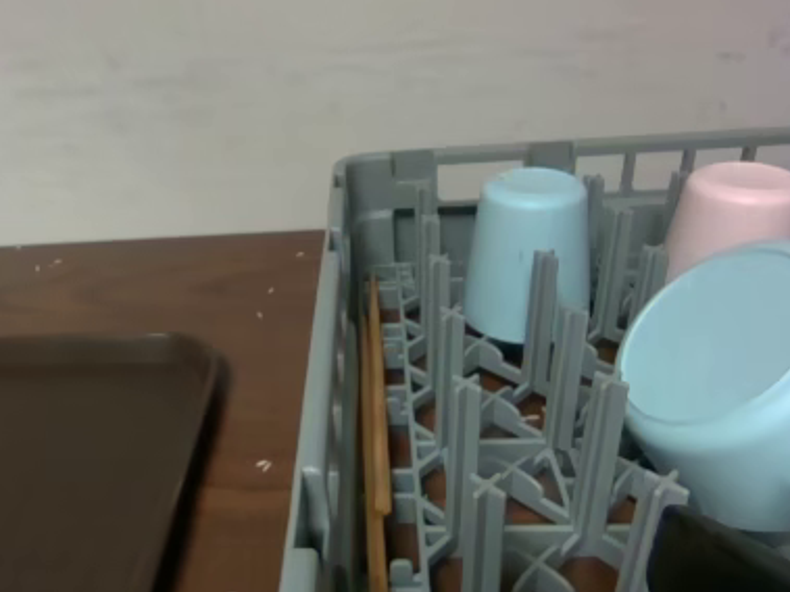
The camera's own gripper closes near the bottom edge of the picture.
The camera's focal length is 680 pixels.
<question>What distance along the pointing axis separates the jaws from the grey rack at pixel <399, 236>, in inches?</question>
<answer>~16.1 in</answer>
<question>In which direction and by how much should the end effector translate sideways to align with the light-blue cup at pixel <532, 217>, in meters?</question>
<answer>0.118 m right</answer>
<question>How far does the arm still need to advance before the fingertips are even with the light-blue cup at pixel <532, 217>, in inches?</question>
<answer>~10.9 in</answer>
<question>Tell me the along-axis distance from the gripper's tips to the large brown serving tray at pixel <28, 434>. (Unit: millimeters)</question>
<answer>~259 mm</answer>
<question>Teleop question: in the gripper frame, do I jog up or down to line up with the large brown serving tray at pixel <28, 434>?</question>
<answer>down</answer>
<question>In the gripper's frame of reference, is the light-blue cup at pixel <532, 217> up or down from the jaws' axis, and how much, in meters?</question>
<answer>0.028 m down</answer>
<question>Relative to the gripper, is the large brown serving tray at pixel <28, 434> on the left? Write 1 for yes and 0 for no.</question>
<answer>1</answer>
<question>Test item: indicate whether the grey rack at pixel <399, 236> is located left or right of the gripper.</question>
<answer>right</answer>
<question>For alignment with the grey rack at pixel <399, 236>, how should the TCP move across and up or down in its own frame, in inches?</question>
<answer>2.6 in right, 3.2 in down</answer>
